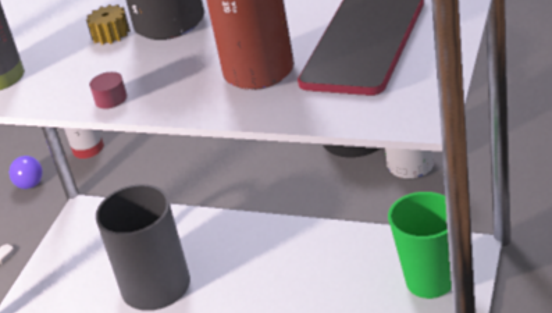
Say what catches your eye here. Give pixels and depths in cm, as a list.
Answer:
- cap (107, 89): 82.6 cm
- mug (146, 252): 101.6 cm
- jar (246, 7): 77.1 cm
- ball (25, 171): 124.8 cm

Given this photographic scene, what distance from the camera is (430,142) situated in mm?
740

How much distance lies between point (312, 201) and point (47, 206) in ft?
1.10

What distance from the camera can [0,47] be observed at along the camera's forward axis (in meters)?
0.87

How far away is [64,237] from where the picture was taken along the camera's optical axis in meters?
1.18

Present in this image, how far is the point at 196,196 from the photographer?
1.21 m

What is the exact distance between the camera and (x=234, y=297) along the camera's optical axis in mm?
1065

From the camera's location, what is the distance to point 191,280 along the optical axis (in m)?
1.09

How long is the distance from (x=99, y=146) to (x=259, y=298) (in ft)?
1.21

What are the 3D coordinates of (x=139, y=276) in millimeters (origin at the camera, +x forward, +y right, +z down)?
(1034, -141, 125)

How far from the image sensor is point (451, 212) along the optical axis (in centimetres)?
76.5

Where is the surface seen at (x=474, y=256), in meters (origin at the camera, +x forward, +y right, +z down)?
(1.064, 0.203, 0.103)

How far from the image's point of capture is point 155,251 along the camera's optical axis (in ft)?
3.35
